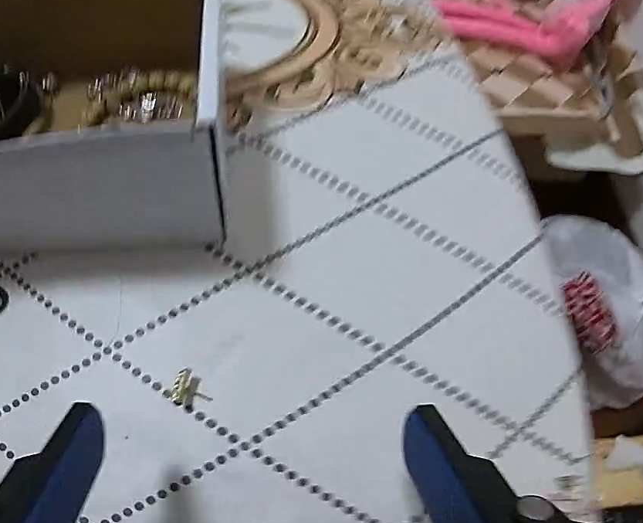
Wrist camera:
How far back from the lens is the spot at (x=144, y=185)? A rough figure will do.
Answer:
Looks like 6 in.
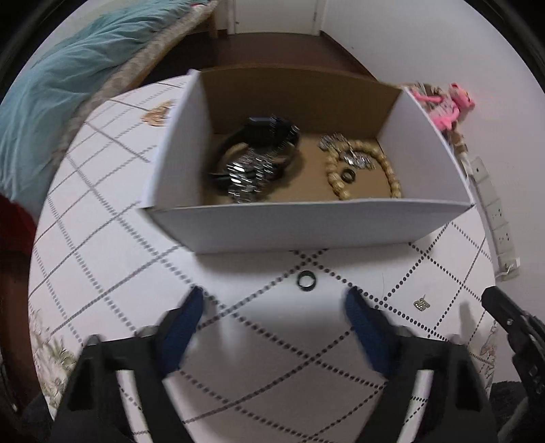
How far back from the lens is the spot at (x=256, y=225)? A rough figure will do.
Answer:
Looks like 4 in.
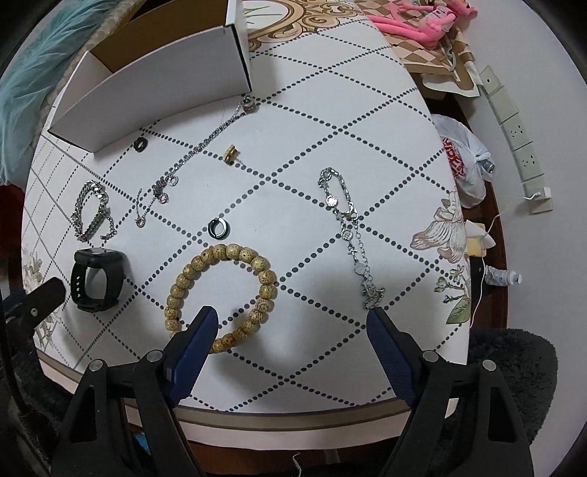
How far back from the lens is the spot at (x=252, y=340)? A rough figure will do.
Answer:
Looks like 6 in.
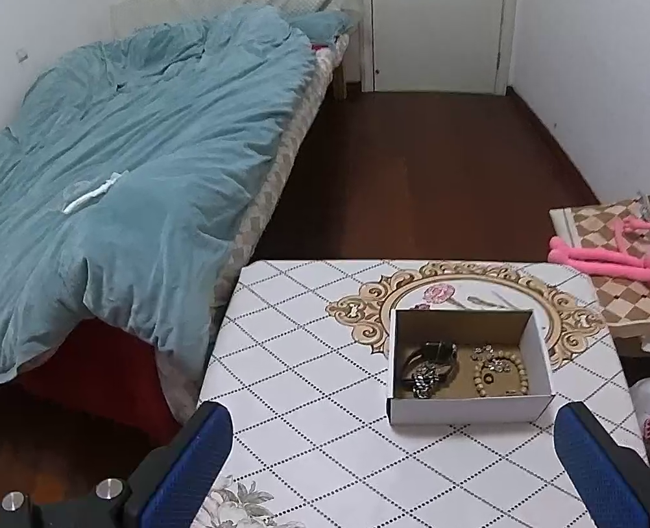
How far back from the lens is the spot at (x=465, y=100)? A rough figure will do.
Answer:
Looks like 90 in.
